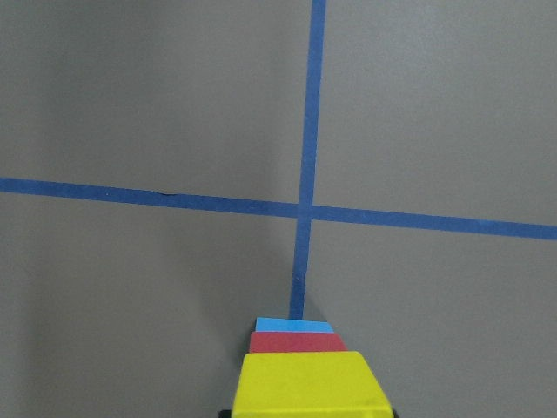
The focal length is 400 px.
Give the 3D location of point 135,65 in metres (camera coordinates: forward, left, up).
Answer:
(0.281, 0.100, 0.101)

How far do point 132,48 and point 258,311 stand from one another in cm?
20.3

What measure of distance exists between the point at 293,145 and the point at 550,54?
0.643 ft

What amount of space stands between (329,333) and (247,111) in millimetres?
157

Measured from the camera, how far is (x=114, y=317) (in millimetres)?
279

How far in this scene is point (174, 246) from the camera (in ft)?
0.92

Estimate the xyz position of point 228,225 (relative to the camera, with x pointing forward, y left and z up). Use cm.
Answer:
(28.2, 3.5, -1.0)

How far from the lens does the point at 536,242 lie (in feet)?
0.94

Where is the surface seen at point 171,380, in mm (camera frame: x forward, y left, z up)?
(280, 74, -117)

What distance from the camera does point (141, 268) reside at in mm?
280

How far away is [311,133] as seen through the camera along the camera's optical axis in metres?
0.28

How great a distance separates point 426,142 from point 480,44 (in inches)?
3.15

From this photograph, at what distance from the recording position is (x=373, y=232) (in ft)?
0.93

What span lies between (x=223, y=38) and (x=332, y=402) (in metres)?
0.24

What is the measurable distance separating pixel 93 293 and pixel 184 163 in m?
0.11

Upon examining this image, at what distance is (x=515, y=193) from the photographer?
0.940ft

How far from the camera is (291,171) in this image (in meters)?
0.28

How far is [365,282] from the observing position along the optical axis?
28.4 centimetres
